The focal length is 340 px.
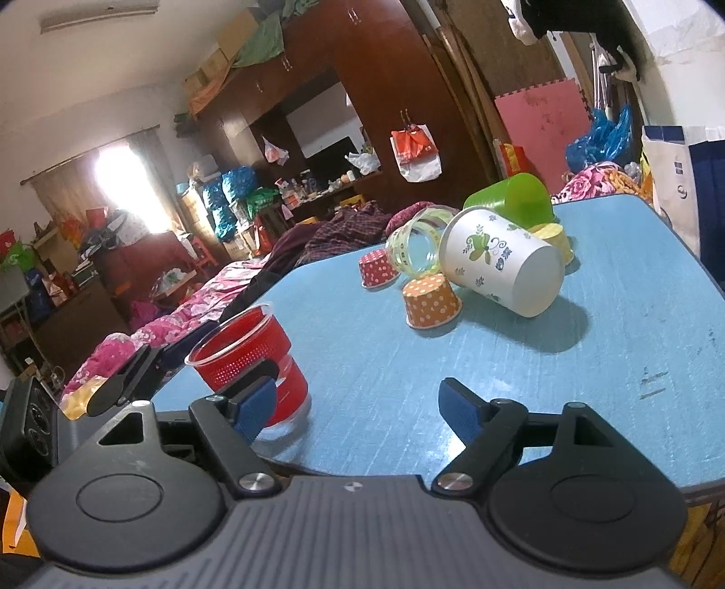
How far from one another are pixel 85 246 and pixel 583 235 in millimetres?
3639

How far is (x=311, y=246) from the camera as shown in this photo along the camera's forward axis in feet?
4.614

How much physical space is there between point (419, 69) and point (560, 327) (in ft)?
8.416

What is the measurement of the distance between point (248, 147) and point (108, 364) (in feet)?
9.576

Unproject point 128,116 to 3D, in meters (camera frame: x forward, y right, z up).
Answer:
(2.959, -2.793, 2.304)

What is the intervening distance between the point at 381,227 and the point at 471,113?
154.3 cm

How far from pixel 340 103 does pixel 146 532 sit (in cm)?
359.1

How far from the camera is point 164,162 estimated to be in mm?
3347

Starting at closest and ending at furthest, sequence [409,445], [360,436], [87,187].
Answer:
[409,445] → [360,436] → [87,187]

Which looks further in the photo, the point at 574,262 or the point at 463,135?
the point at 463,135

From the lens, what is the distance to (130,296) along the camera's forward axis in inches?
106.89

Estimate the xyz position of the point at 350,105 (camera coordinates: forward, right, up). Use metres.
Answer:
(2.883, -0.063, 1.930)

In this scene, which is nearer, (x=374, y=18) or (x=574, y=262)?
(x=574, y=262)

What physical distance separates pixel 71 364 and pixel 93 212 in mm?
1575

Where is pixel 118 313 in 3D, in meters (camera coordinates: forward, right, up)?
(2.616, -2.233, -0.080)

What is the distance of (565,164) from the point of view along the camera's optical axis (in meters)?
2.198

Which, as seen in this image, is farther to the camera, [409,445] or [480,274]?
[480,274]

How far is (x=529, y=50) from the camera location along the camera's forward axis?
1.913 m

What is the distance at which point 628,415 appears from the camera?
118 mm

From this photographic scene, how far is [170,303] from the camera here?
9.062 feet

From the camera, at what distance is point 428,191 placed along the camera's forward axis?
2.576m

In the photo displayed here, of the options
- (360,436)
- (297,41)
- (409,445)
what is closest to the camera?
(409,445)

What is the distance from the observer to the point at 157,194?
128.33 inches
